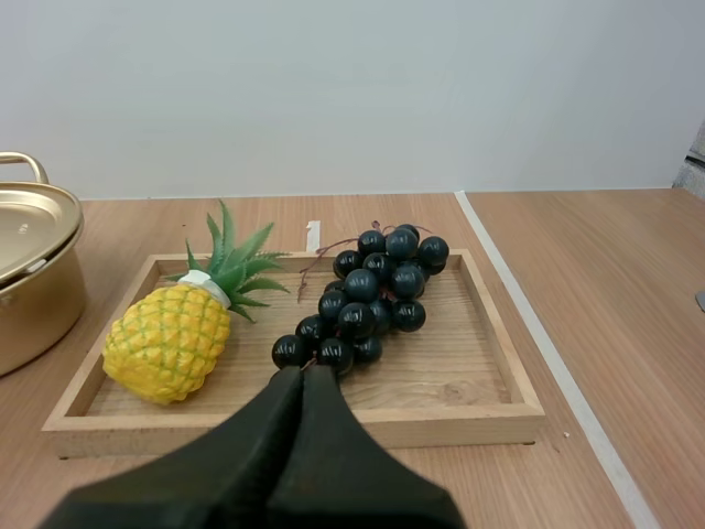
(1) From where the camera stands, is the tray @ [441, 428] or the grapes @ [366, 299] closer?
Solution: tray
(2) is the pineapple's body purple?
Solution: no, it's yellow
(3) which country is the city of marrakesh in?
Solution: marrakesh is in morocco.
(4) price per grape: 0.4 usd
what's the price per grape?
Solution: 0.4 usd
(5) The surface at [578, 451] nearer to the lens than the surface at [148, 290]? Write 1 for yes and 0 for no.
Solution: 1
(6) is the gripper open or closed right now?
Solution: it looks closed
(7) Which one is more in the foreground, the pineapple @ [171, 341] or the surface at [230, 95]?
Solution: pineapple @ [171, 341]
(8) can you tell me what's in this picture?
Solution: a toy-looking pineapple and a bunch of dark grapes are on a wooden tray on a table, with a gold-coloured pot to the left and a black gripper in front.
